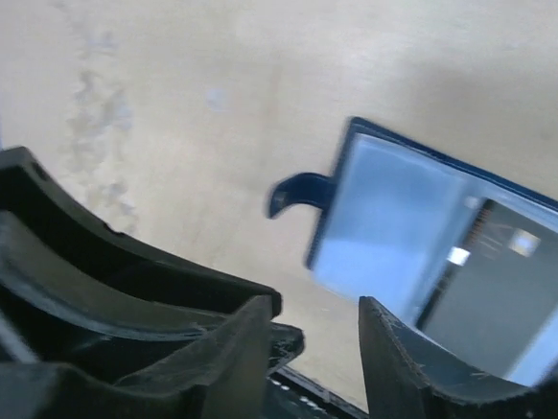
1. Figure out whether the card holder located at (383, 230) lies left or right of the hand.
Right
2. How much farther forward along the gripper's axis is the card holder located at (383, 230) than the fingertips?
3.1 inches
